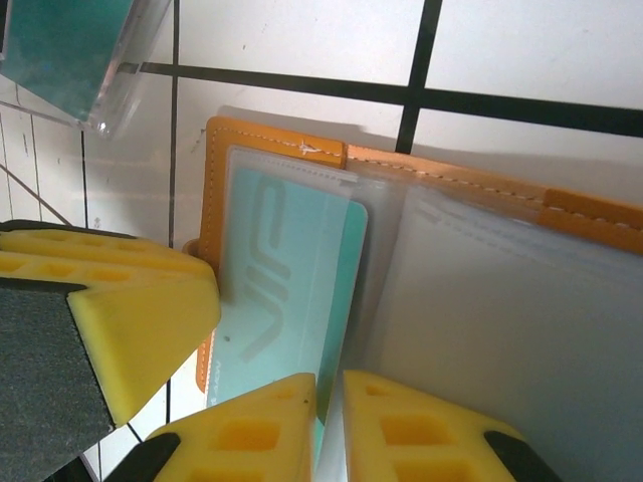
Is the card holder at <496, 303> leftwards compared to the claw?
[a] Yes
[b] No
b

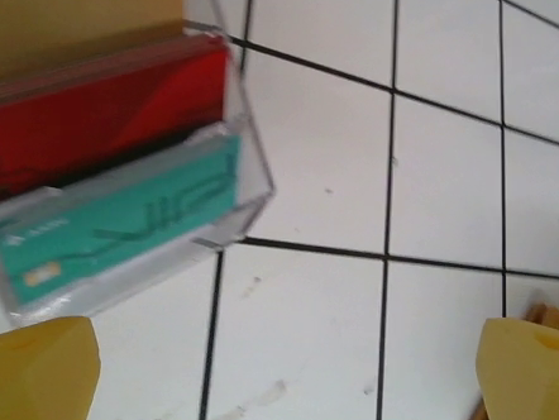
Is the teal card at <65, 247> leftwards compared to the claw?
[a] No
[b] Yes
b

